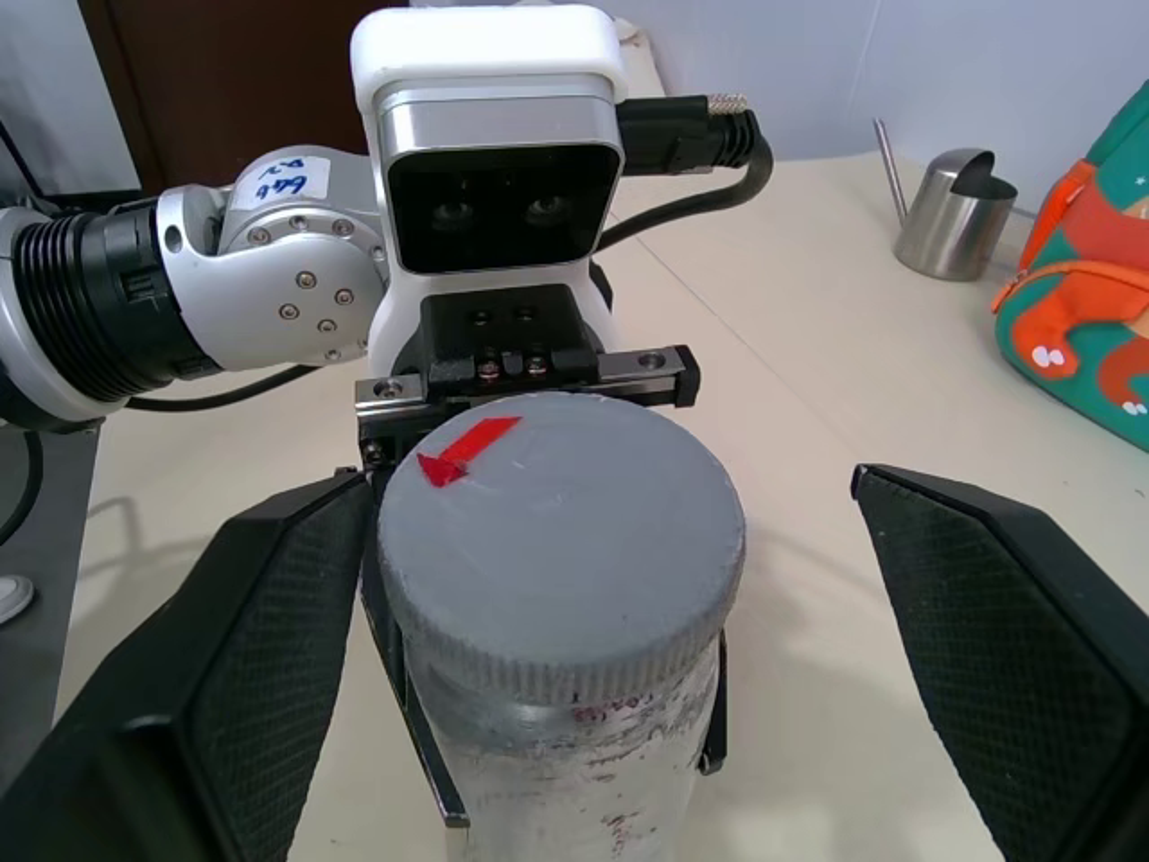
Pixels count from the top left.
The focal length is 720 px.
gripper opening for the grey lid at (568,573): 1.7 inches
the dinosaur backpack distance from viewpoint: 17.6 inches
dist the grey lid at (568,573) to the dinosaur backpack at (1074,309): 19.5 inches
